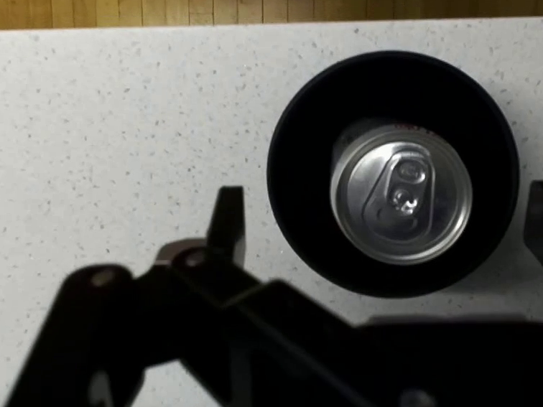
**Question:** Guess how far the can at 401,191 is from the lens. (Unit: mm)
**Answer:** 241

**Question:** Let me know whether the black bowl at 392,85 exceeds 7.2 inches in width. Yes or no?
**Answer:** no

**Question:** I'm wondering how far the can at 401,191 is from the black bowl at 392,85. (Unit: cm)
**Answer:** 7.5

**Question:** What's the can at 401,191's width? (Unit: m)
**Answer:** 0.065

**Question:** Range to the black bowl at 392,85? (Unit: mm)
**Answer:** 291

